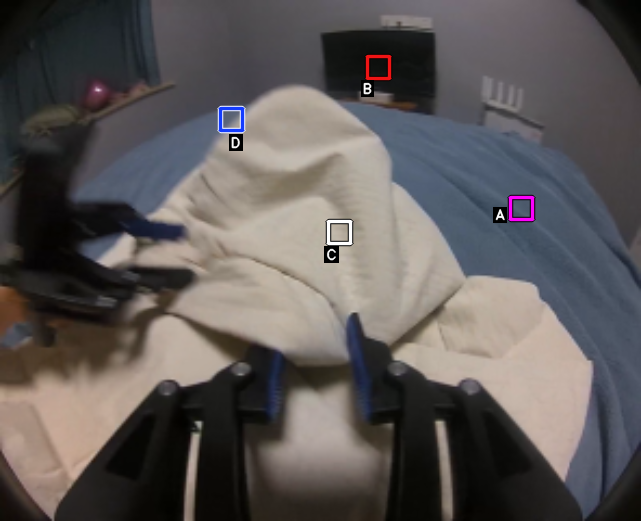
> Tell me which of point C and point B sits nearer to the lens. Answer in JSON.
{"answer": "point C"}
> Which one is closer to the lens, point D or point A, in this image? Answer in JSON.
{"answer": "point A"}
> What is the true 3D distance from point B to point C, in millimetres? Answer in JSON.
{"answer_mm": 1564}
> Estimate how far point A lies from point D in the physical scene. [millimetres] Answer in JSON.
{"answer_mm": 891}
